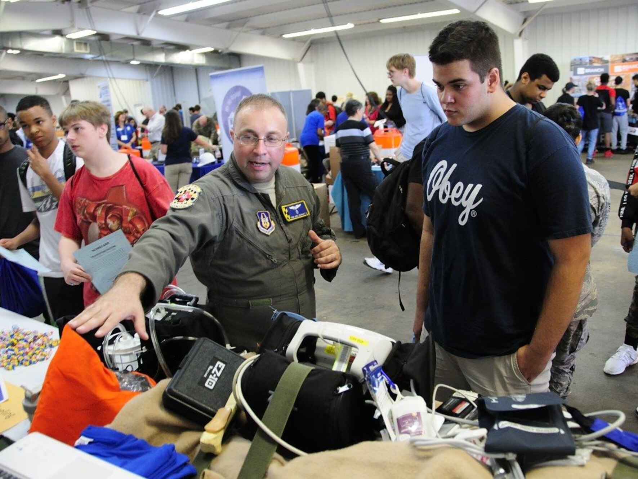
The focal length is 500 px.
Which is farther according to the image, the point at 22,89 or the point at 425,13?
the point at 22,89

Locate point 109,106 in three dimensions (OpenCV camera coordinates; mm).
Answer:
(-4604, -2915, 11227)

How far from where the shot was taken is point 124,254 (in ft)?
5.69

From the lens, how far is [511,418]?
2.52 ft

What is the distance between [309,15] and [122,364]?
41.5ft

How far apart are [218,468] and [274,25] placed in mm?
14700

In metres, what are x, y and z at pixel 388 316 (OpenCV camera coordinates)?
(0.51, 0.57, 3.71)

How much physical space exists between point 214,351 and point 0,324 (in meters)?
1.61

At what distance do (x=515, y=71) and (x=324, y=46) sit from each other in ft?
19.5

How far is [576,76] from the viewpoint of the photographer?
1186cm

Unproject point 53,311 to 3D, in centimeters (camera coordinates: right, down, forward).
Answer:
(-131, 35, 252)

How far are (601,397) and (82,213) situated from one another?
2.60 meters

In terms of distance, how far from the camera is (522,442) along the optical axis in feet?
2.28

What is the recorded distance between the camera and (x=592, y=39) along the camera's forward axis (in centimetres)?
1163

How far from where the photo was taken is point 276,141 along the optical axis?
1.55 metres

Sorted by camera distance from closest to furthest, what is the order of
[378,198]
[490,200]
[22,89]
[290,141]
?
[490,200], [378,198], [290,141], [22,89]

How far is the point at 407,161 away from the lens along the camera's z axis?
2153mm

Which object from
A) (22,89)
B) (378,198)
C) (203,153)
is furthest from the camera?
(22,89)

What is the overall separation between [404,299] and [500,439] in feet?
10.9

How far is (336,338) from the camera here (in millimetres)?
1034

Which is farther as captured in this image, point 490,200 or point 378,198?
point 378,198

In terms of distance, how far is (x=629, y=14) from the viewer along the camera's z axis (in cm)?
1117

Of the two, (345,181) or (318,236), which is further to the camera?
(345,181)
